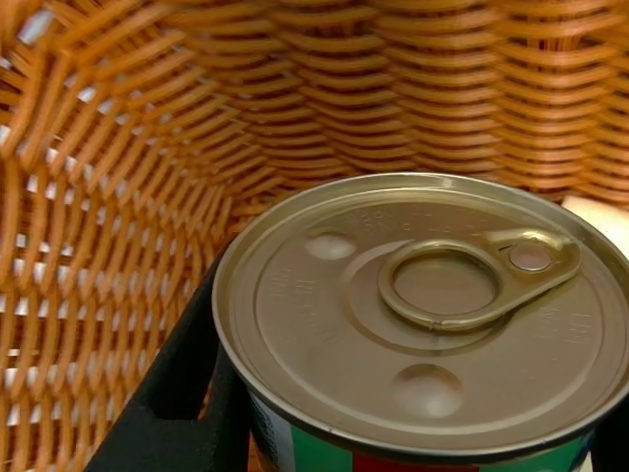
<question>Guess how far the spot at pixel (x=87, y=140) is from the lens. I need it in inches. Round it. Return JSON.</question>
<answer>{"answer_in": 6}</answer>
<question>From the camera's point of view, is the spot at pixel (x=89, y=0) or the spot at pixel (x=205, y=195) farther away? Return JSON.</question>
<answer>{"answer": "spot at pixel (x=205, y=195)"}</answer>
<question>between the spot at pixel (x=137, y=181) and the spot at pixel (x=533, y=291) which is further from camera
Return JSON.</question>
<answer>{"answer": "spot at pixel (x=137, y=181)"}</answer>
